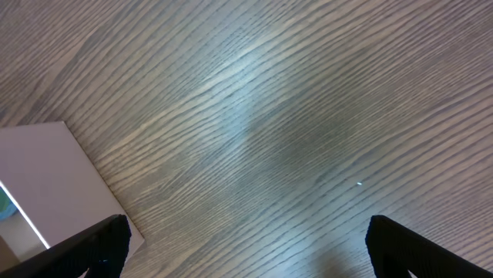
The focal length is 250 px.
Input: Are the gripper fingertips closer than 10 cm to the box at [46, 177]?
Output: No.
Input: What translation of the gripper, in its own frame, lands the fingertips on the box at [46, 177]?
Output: Left by 20.2 cm, then down by 7.0 cm, then forward by 13.8 cm.
